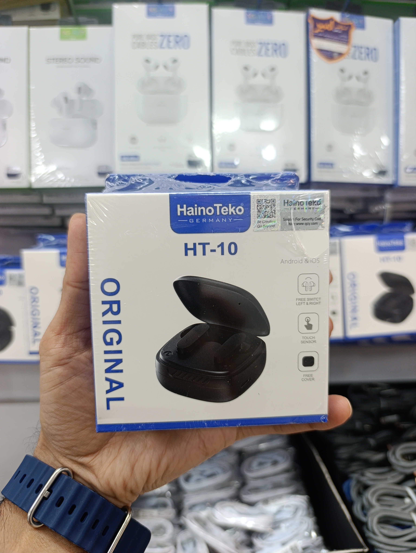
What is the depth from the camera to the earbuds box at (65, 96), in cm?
43.5
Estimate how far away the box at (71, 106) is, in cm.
43.5
